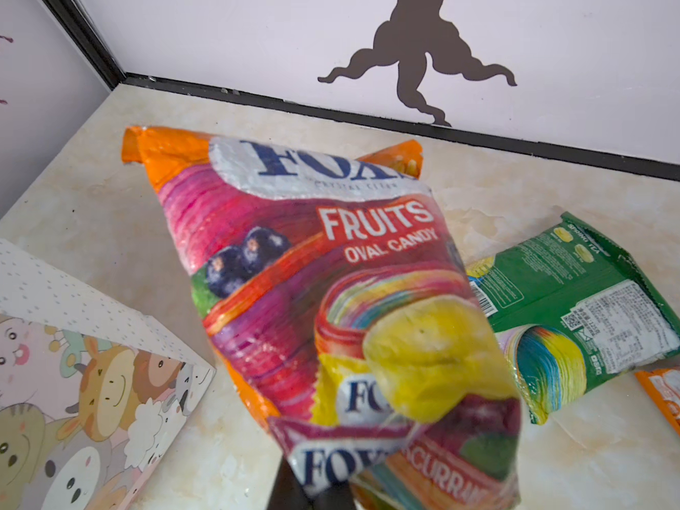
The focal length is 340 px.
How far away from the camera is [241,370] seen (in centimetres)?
8.5

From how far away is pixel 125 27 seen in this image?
1.887 ft

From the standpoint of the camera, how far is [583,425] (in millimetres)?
299

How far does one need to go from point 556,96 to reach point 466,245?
0.651 feet

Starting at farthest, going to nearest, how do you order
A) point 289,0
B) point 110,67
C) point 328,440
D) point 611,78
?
point 110,67, point 289,0, point 611,78, point 328,440

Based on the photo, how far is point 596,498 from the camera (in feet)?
0.912

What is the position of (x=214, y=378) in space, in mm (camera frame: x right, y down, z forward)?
(-133, 121, 352)

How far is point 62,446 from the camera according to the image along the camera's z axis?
190 millimetres

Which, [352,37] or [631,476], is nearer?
[631,476]

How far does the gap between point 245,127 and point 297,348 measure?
503mm

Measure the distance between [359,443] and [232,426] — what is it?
0.957 feet

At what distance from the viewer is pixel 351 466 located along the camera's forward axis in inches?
3.25

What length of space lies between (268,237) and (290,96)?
52.5 cm

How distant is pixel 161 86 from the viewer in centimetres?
61.7

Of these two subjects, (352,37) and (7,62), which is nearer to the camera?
(352,37)

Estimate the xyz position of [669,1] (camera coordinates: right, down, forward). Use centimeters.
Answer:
(28.6, -20.7, 32.5)

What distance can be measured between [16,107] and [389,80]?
62.9 centimetres

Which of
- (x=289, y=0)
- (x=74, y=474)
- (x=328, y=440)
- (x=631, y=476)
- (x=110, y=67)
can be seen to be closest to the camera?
(x=328, y=440)

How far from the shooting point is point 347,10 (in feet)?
1.398

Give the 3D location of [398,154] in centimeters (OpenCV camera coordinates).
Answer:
(2.3, -3.8, 14.0)

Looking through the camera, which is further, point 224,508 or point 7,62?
point 7,62

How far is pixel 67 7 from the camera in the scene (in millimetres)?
558

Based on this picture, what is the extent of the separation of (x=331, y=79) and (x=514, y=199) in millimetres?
299
